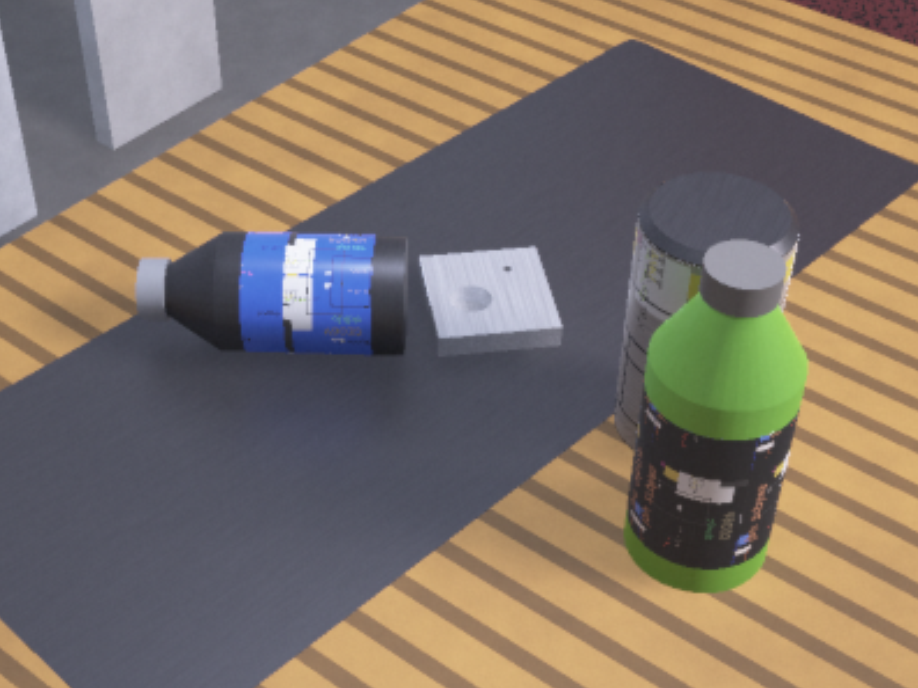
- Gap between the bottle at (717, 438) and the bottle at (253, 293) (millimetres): 132 millimeters
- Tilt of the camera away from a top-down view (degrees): 50°
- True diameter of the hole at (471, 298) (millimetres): 21 millimeters
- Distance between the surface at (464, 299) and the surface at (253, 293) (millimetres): 119 millimeters
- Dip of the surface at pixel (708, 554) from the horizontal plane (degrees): 90°
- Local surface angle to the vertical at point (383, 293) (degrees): 41°
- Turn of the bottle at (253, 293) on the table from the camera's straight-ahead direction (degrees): 90°
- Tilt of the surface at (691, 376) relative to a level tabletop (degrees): 59°
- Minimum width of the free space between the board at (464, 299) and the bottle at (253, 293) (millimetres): 10 millimeters
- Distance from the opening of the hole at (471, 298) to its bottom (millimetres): 10 millimeters
